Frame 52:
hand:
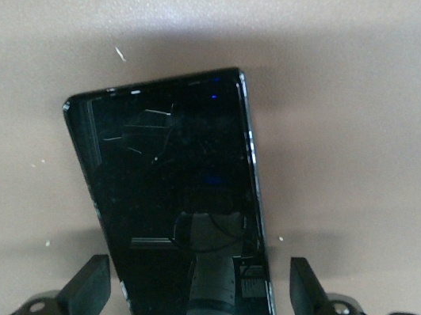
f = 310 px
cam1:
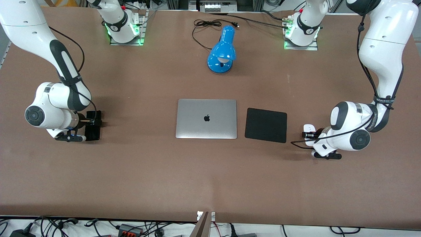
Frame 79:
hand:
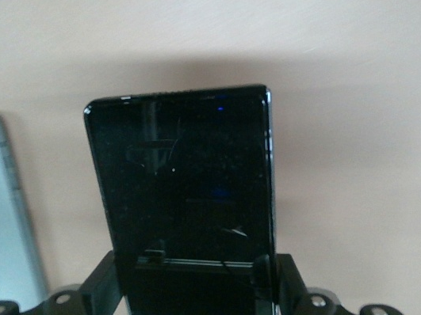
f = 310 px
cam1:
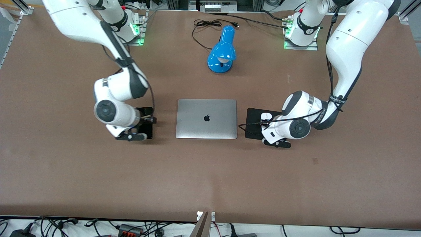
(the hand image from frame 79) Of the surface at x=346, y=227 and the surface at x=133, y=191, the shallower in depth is the surface at x=133, y=191.
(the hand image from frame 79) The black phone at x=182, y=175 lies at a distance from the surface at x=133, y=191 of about 2.2 centimeters.
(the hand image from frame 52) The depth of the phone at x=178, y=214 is 13.2 centimeters.
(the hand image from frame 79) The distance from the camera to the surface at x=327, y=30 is 17.0 centimeters.
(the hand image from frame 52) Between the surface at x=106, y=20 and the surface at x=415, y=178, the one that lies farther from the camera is the surface at x=415, y=178.
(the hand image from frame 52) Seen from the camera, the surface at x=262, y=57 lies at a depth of 12.1 centimeters.
